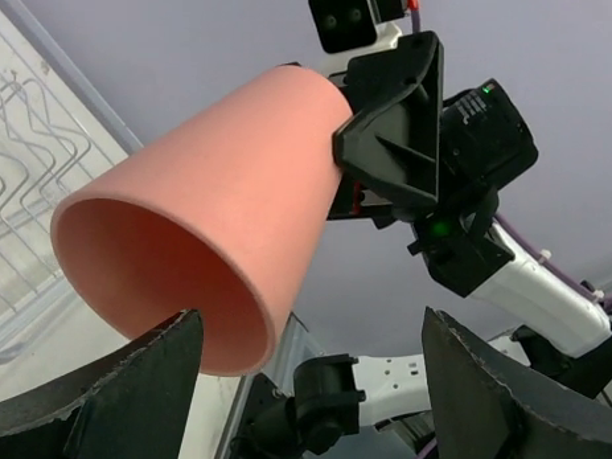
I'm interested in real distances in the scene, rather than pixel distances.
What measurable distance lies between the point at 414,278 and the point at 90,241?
694mm

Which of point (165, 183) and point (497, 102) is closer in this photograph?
point (165, 183)

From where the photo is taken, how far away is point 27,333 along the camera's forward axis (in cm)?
45.1

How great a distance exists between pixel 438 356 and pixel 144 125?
0.73 meters

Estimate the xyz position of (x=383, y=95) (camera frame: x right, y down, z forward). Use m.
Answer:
(0.041, -0.069, 0.269)

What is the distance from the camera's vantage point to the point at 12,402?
0.09 meters

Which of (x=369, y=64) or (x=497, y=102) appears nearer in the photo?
(x=369, y=64)

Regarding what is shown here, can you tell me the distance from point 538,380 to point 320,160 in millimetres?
138

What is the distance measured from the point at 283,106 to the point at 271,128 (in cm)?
2.2

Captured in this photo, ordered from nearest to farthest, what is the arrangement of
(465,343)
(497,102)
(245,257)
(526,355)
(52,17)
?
(465,343)
(245,257)
(497,102)
(526,355)
(52,17)

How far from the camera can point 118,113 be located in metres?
0.78

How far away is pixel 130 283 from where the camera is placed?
20.5 centimetres

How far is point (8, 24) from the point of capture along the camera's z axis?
2.256 feet

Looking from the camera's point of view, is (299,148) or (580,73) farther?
(580,73)

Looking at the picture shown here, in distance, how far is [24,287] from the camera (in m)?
0.48

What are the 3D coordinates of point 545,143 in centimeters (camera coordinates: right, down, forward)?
(34.5, -12.4, 72.8)

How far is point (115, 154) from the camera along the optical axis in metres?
0.73

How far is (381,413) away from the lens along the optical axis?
534mm

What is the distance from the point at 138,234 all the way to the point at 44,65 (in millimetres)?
606

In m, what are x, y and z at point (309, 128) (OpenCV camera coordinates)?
(0.002, -0.041, 0.215)

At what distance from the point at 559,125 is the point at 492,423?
736mm

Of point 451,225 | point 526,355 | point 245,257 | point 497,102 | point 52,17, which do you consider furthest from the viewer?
point 52,17

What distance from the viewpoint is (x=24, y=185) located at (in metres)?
0.55
